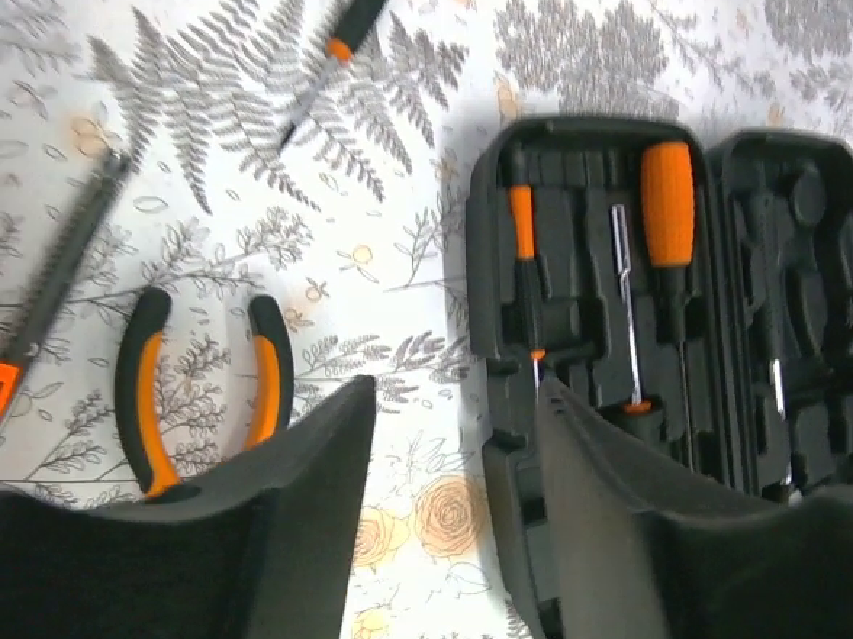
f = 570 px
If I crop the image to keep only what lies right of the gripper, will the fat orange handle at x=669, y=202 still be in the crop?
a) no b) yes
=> b) yes
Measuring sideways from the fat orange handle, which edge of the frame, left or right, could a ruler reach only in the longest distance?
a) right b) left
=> b) left
